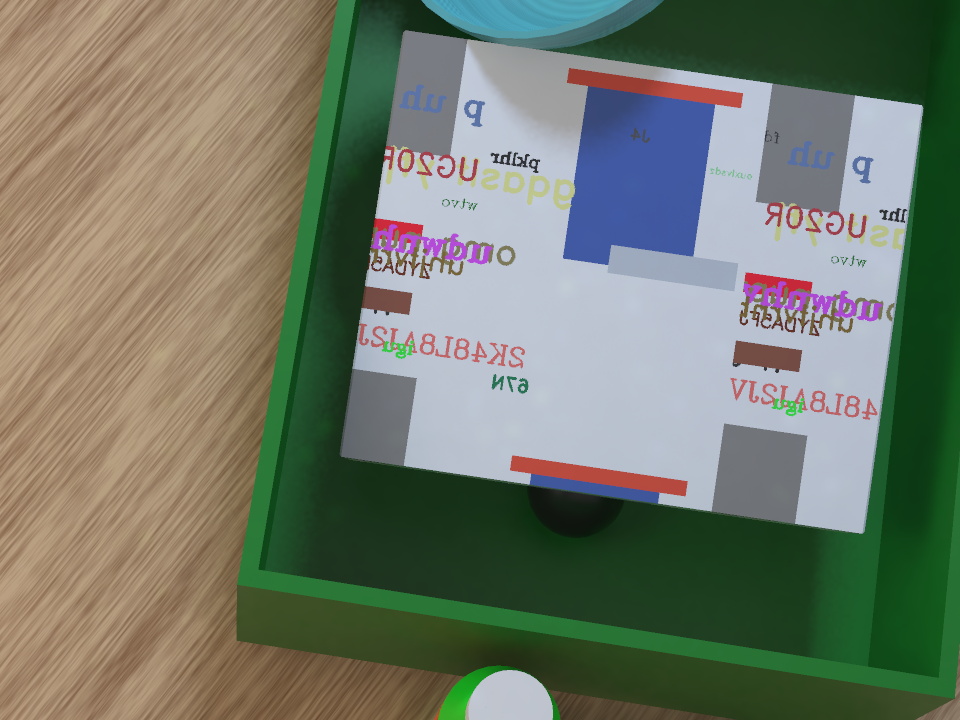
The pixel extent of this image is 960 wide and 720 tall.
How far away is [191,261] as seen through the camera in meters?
1.065

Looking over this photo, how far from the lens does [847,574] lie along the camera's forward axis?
105.1 centimetres

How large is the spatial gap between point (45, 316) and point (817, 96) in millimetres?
327

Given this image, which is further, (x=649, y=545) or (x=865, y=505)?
(x=649, y=545)

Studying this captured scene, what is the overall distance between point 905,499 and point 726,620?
0.287ft

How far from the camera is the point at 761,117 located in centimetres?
96.3

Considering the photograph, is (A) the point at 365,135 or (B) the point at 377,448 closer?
(B) the point at 377,448

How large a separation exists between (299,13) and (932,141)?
0.274 m

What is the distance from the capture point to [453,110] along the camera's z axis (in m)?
0.964

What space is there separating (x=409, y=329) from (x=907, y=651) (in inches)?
8.89

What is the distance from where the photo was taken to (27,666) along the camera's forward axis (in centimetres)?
101.4

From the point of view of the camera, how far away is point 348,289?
1065 millimetres

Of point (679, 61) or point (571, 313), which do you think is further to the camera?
point (679, 61)

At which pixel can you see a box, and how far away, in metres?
[632,282], 0.960 metres

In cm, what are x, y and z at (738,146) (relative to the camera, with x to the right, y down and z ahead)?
(9.7, -8.0, 96.2)

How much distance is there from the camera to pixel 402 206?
3.156 ft

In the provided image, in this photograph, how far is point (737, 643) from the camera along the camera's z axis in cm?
103.9

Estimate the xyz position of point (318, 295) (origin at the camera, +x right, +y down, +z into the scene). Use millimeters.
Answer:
(-67, -27, 1063)
